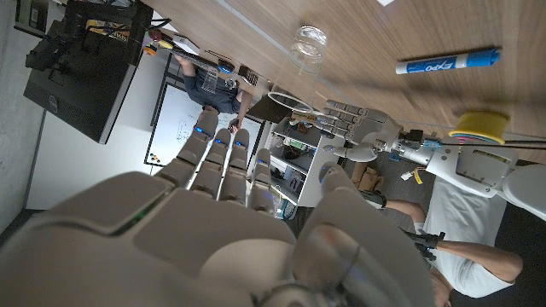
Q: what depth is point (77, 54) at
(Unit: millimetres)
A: 783 millimetres.
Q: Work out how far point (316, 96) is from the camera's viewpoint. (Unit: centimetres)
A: 72.6 centimetres.
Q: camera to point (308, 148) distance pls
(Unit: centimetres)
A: 244.0 centimetres.
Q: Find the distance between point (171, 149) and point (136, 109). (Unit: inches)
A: 19.5 inches.
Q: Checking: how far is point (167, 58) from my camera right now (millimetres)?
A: 1922 millimetres.
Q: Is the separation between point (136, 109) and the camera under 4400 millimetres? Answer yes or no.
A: Yes.
